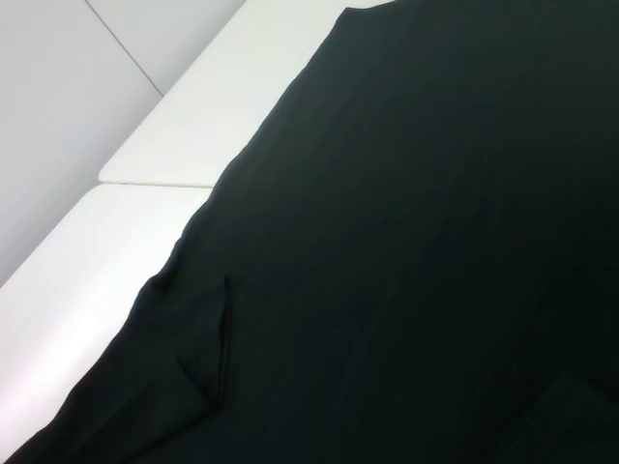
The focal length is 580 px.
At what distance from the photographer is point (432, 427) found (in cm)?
31.2

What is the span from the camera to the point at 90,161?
83.0 cm

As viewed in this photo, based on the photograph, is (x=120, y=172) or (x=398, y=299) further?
(x=120, y=172)

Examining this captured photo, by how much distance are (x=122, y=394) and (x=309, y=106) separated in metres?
0.332

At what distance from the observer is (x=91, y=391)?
0.470m

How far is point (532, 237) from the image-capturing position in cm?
35.9

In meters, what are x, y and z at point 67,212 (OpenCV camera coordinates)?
(-0.344, -0.030, 0.819)

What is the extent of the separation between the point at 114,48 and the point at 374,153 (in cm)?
50.2

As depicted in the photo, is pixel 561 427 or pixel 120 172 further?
pixel 120 172

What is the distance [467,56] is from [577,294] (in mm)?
278

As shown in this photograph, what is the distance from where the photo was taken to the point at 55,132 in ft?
2.596

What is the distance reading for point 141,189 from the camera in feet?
2.265

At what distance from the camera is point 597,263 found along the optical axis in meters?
0.326

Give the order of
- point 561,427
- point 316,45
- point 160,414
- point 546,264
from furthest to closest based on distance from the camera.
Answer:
point 316,45 → point 160,414 → point 546,264 → point 561,427

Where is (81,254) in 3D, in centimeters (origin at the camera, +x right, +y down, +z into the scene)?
(-26.0, 2.4, 65.7)

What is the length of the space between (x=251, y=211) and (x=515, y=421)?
0.311 metres

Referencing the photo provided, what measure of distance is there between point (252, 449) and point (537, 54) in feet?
1.207

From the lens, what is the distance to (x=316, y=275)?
1.424ft

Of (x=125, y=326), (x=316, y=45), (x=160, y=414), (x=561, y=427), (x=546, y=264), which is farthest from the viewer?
(x=316, y=45)

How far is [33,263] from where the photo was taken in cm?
70.7

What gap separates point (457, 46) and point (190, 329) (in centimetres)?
34.6

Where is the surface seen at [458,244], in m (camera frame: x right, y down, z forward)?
(0.094, 0.007, 0.385)

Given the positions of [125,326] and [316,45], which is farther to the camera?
[316,45]
